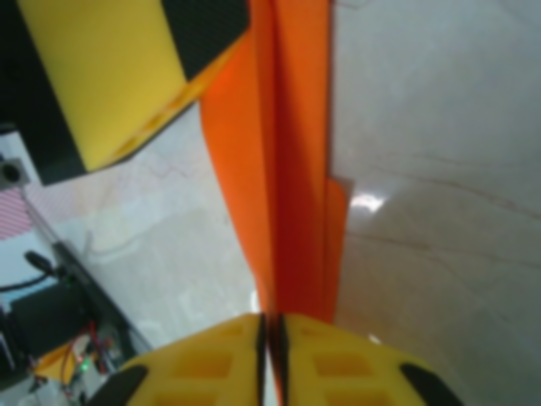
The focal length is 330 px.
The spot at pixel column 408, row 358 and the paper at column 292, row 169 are 2 inches apart.
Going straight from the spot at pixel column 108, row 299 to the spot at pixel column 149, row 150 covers 9 inches.
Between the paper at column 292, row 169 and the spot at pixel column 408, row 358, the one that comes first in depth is the spot at pixel column 408, row 358.
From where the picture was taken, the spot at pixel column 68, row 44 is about 3 inches away.
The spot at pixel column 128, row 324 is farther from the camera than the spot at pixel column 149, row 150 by 5 inches.
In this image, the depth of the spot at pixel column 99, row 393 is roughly 2 inches.
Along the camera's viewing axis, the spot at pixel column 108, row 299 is 12 inches out.
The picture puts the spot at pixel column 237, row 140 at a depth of 4 inches.
